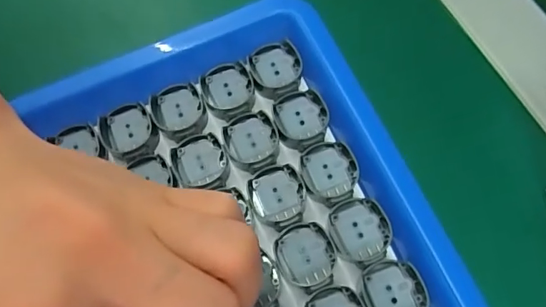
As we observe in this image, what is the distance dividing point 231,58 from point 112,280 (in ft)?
0.44

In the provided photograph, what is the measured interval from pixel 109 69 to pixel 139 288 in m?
0.12

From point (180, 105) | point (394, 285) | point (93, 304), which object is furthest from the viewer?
point (180, 105)

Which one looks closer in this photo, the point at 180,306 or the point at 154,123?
the point at 180,306

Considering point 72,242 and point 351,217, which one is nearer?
point 72,242

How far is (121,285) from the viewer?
0.14m

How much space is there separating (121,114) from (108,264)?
0.368 feet

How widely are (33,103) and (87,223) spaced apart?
10.5 cm

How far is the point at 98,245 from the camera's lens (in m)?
0.14

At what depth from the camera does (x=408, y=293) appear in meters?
0.20

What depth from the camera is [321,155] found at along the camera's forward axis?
0.724 feet

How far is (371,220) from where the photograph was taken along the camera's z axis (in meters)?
0.21

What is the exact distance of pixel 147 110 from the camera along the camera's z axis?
9.25 inches

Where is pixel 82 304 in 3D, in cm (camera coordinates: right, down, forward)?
(-5.3, 4.2, 13.4)

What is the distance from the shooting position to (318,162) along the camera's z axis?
22.1 cm

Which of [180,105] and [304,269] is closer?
[304,269]

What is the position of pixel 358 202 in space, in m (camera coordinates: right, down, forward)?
(0.038, 0.022, 0.213)

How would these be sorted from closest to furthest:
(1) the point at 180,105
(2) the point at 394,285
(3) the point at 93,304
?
(3) the point at 93,304 < (2) the point at 394,285 < (1) the point at 180,105

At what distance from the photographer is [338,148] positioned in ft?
0.72

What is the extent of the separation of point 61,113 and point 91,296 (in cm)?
12.0

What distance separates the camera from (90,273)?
0.446 feet

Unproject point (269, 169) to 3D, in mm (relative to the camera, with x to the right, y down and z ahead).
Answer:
(-1, 7, 221)
